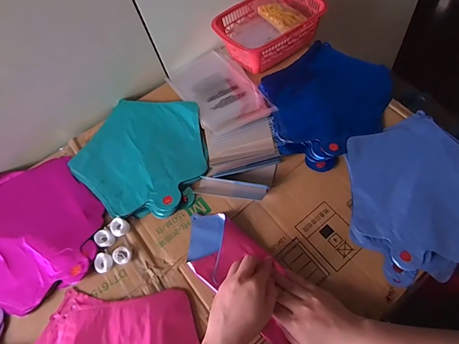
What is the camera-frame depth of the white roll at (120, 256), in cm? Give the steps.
Edges: (111, 255), (132, 255)
Actual span parallel to the image plane ≈ 3.1 cm
Span in the image = 132 − 111 = 21 px
Focal length ≈ 320 px
Distance from the camera = focal length × actual span / span in the image = 320 × 3.1 / 21 = 47.2 cm
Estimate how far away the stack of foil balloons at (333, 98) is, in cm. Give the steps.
Edges: (277, 146), (389, 69)
Actual span parallel to the image plane ≈ 25.2 cm
Span in the image = √((389 − 277)² + (146 − 69)²) = 136 px
Distance from the camera = focal length × actual span / span in the image = 320 × 25.2 / 136 = 59.3 cm
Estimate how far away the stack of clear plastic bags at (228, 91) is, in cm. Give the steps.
Edges: (193, 60), (245, 124)
Actual span parallel to the image plane ≈ 16.4 cm
Span in the image = √((245 − 193)² + (124 − 60)²) = 82 px
Distance from the camera = focal length × actual span / span in the image = 320 × 16.4 / 82 = 64.0 cm
